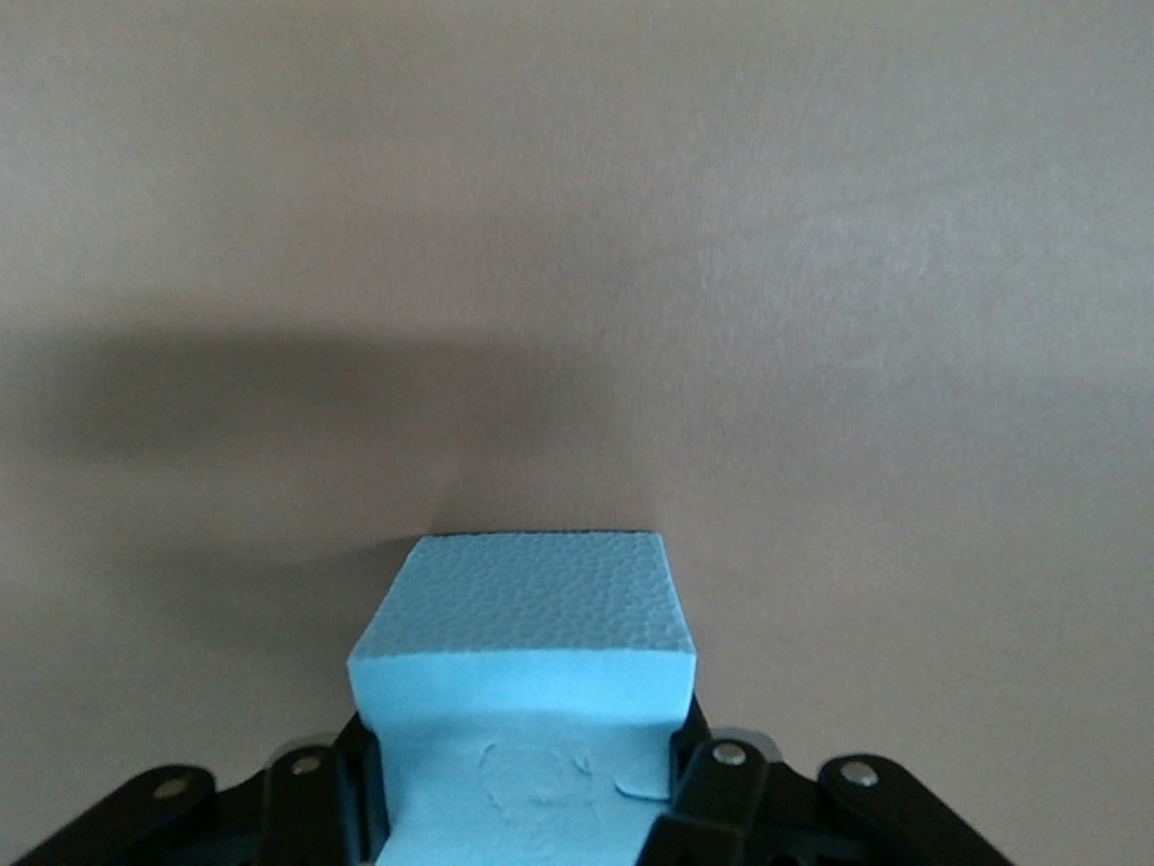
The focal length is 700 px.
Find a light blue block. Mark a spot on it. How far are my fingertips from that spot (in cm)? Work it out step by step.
Where the fingertips would meet: at (535, 690), depth ≈ 16.4 cm
Light blue block: at (523, 666), depth ≈ 11.3 cm
Ahead = object depth - fingertip depth = 11.3 - 16.4 = -5.1 cm
Right of the fingertips ≈ 0.1 cm
Down from the fingertips ≈ -2.2 cm
Distance = √(ahead² + right² + down²) = √((-5.1)² + 0.1² + (-2.2)²) = 5.6 cm
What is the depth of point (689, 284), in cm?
16.5
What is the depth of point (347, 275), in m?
0.164
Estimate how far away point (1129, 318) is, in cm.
16.6
